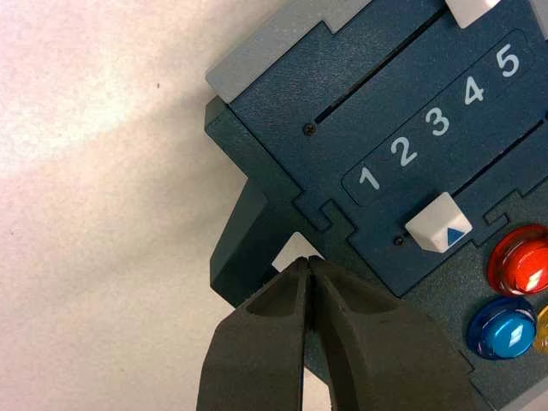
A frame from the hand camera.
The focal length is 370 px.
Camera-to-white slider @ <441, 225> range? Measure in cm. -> 12.9
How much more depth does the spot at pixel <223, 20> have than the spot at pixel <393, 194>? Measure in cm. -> 4.2
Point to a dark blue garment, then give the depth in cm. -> no dark blue garment in view
